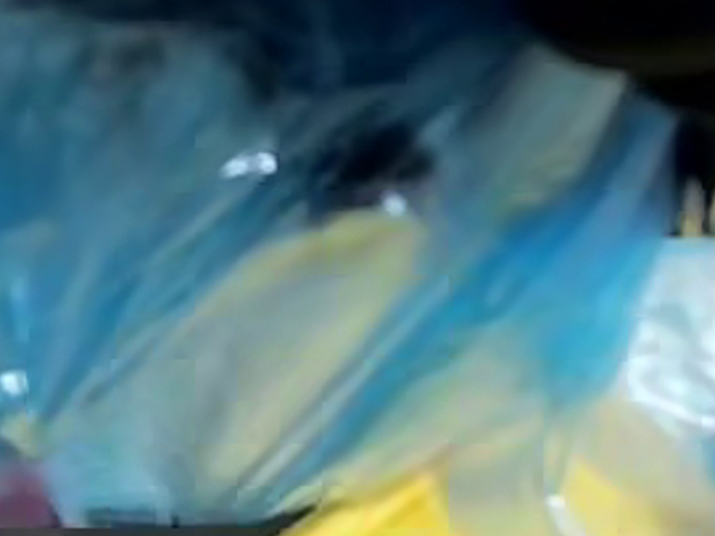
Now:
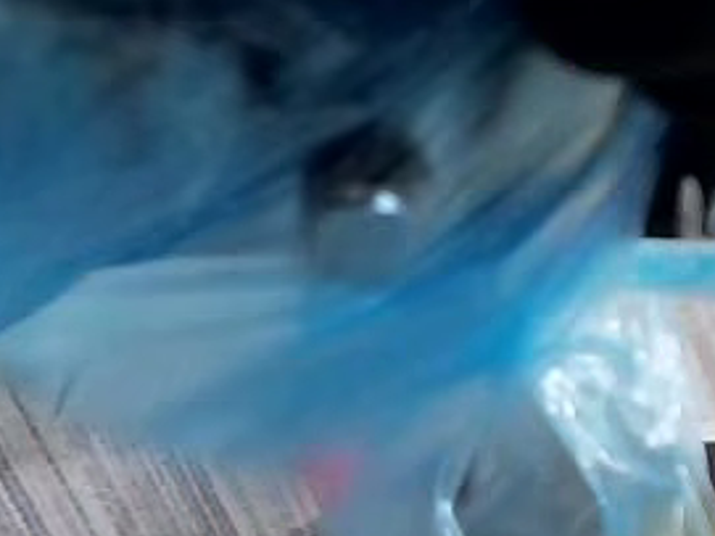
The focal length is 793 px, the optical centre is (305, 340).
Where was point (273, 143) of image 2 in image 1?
moved
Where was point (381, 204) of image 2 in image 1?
moved
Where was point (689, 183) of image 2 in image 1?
on the gripper
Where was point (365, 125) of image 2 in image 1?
on the gripper
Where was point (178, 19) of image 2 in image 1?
on the gripper
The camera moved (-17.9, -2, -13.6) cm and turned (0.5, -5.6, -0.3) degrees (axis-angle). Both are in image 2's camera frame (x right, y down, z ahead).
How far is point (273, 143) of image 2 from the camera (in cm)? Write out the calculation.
Same point in image 1: it moved, so can't triangulate
Depth by eye ≈ 7.8 cm
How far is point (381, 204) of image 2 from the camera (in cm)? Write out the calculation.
Same point in image 1: it moved, so can't triangulate
Depth by eye ≈ 8.0 cm
